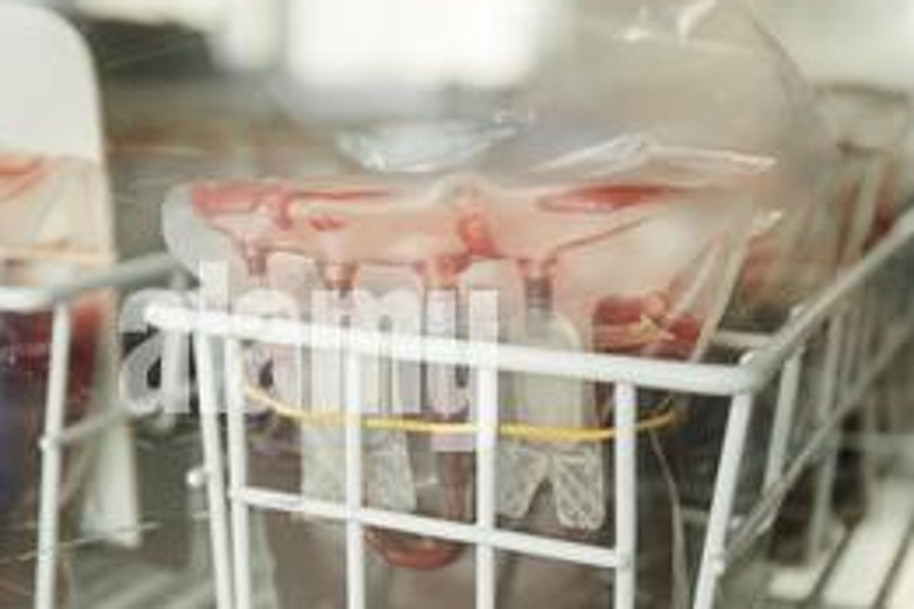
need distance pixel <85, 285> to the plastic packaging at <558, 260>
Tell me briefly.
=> Just about 15.0cm.
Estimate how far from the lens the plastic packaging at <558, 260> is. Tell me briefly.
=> About 59.4cm from the camera.
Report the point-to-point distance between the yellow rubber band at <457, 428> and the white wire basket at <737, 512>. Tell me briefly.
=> Estimated: 10.7cm.
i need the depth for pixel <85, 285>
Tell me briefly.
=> Around 67.0cm.
